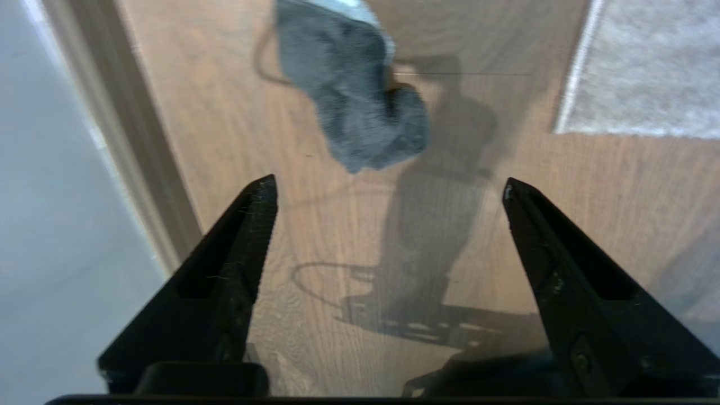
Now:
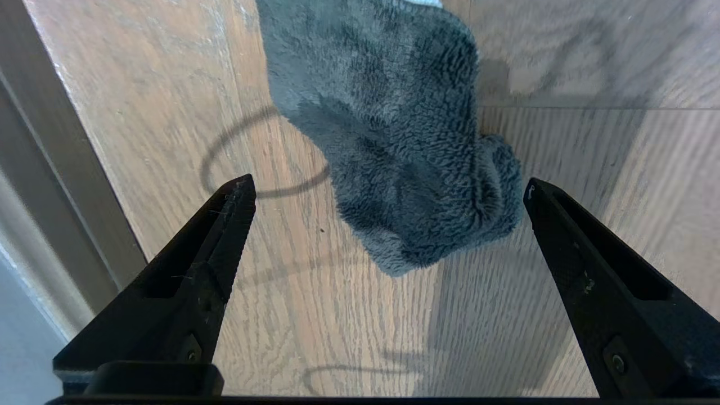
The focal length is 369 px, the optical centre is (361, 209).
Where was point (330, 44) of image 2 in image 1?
[315, 40]
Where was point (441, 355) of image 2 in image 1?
[389, 246]
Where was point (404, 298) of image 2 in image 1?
[363, 203]
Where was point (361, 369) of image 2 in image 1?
[336, 262]
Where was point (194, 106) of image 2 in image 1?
[228, 72]
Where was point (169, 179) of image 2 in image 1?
[206, 121]
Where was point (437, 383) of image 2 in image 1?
[388, 270]
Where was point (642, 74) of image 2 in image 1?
[484, 55]
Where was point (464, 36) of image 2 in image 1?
[380, 37]
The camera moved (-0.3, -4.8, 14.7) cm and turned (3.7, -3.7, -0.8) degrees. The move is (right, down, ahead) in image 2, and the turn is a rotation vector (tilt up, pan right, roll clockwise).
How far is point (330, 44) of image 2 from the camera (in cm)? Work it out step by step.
Match in image 1: (315, 40)
Lens distortion: small
Corrected for the turn = (315, 40) rotated by (-3.7, 3.7, 0.8) degrees = (342, 68)
Parallax in y = 68 - 44 = 24 px
Pixels from centre = 68 - 209 = -141 px
Depth = (focal length · move down - pixels from centre · move ahead) / parallax = (369 · (-4.8) - (-141) · 14.7) / 24 = (-1771.2 - (-2072.7)) / 24 = 301.5 / 24 = 12.6 cm
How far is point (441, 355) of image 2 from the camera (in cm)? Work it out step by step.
Match in image 1: (389, 246)
Lens distortion: small
Corrected for the turn = (389, 246) rotated by (-3.7, 3.7, 0.8) degrees = (413, 271)
Parallax in y = 271 - 355 = -84 px
Pixels from centre = 271 - 209 = 62 px
Depth = (focal length · move down - pixels from centre · move ahead) / parallax = (369 · (-4.8) - 62 · 14.7) / (-84) = (-1771.2 - 911.4) / (-84) = -2682.6 / (-84) = 31.9 cm
